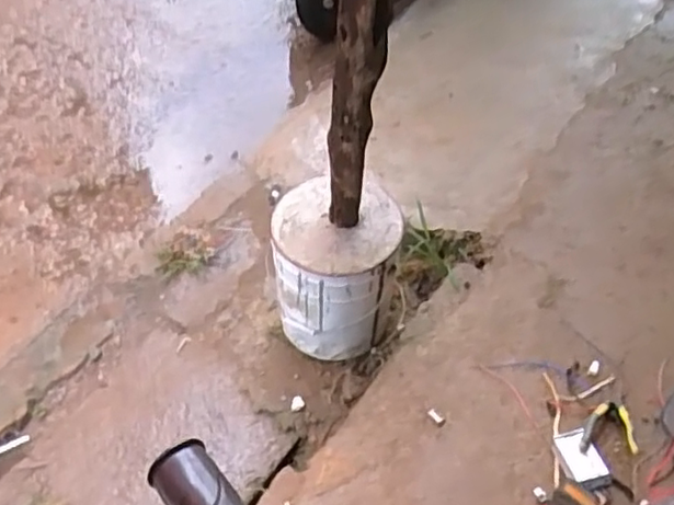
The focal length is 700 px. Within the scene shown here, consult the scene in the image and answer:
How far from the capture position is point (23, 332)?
193.9cm

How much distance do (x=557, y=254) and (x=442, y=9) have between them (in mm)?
1248

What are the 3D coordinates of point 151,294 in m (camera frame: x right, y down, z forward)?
(-0.518, 0.117, 1.968)

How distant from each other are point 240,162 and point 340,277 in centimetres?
87.9

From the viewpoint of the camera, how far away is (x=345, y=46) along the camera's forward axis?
1.16 metres

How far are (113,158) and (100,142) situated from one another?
0.281 ft

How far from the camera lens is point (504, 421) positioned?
1.47 metres

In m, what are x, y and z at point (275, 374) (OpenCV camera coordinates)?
(-0.156, 0.310, 1.791)

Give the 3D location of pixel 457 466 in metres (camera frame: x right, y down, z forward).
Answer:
(0.241, 0.428, 1.410)

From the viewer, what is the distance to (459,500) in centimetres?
135.5

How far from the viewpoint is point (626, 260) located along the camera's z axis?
1.77m

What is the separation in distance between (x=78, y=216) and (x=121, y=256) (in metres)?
0.28

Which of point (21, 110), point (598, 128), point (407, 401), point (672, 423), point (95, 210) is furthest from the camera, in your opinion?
point (21, 110)

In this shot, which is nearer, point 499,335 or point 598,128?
point 499,335

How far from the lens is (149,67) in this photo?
9.082ft

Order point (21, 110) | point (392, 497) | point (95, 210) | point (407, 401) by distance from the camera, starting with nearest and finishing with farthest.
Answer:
1. point (392, 497)
2. point (407, 401)
3. point (95, 210)
4. point (21, 110)

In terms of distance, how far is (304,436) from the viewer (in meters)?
1.68

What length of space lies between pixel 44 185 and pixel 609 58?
1.90m

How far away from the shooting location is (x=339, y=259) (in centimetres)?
152.2

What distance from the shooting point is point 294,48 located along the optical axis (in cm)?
273.5

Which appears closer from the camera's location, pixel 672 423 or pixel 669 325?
pixel 672 423

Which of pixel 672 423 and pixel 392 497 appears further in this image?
pixel 392 497

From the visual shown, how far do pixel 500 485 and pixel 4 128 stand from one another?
203.8cm
